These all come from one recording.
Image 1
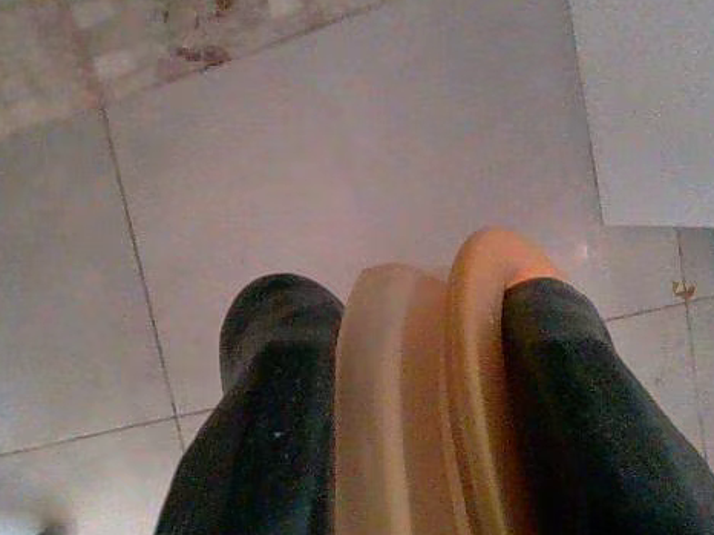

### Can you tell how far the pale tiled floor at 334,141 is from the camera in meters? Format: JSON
{"estimate_m": 0.657}

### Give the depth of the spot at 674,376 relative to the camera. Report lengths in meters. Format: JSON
{"estimate_m": 0.717}

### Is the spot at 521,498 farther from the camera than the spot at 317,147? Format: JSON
{"estimate": false}

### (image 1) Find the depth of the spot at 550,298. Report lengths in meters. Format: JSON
{"estimate_m": 0.083}

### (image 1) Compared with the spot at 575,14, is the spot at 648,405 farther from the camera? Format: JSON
{"estimate": false}

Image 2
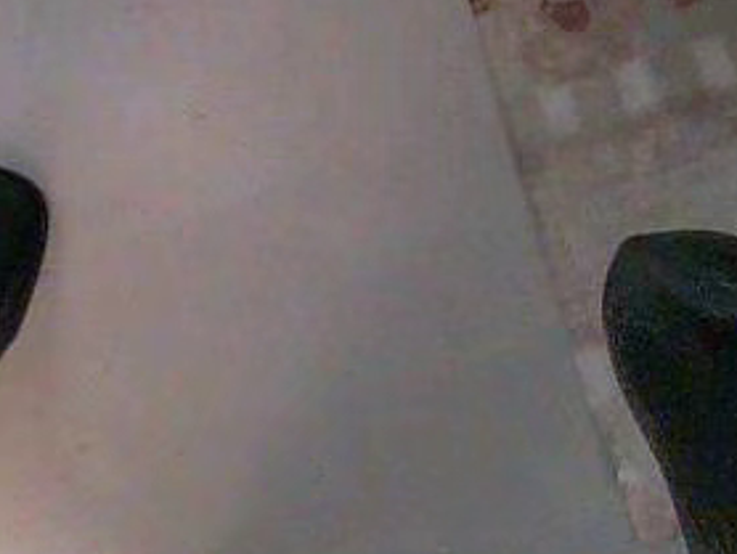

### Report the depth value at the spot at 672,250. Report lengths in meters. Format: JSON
{"estimate_m": 0.099}

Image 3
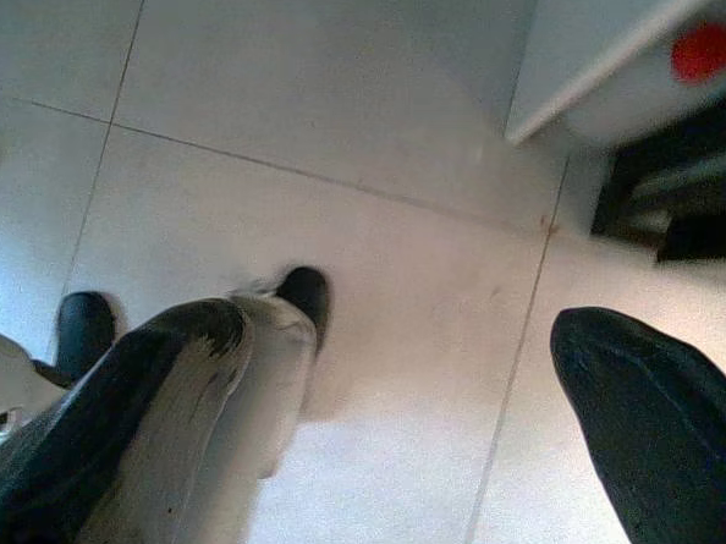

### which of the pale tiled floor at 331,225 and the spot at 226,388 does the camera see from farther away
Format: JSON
{"estimate": "pale tiled floor at 331,225"}

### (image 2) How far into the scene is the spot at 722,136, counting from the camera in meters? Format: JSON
{"estimate_m": 0.739}

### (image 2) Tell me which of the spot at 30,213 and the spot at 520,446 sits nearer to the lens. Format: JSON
{"estimate": "spot at 30,213"}

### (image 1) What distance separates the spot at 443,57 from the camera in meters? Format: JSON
{"estimate_m": 0.655}

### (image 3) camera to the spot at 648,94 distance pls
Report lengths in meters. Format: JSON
{"estimate_m": 0.473}

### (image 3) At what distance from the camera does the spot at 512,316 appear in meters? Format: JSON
{"estimate_m": 0.682}

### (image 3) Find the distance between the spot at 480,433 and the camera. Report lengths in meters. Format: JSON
{"estimate_m": 0.684}

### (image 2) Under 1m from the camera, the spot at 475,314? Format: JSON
{"estimate": true}

